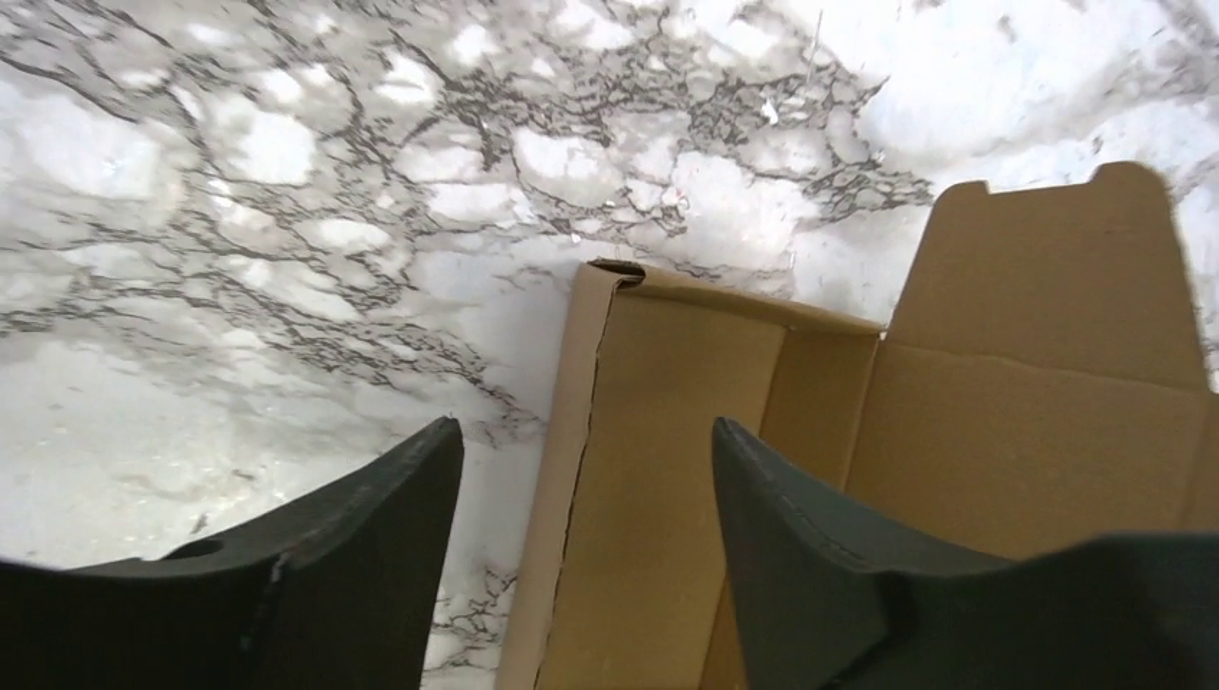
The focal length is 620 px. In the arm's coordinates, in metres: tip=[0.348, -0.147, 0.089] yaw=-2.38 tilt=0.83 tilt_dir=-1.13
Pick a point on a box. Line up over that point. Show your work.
Box: at (1009, 420)
Where the gripper would land: (521, 386)
Error right in the picture: about 0.106 m
Error up in the picture: about 0.001 m
Picture right, in the arm's axes = (cos(yaw), sin(yaw)) = (cos(-2.38), sin(-2.38)) = (-0.724, -0.690)
Picture up, in the arm's axes = (-sin(yaw), cos(yaw)) = (0.690, -0.724)
Move = error right * picture right + error up * picture up = 0.106 * (-0.724, -0.690) + 0.001 * (0.690, -0.724) = (-0.076, -0.074) m
Target = tip + move = (0.348, -0.147) + (-0.076, -0.074) = (0.272, -0.221) m
Distance to move = sqrt((-0.076)^2 + (-0.074)^2) = 0.106 m
Lined up before moving (within 0.02 m)? 0.106 >= 0.02, so no
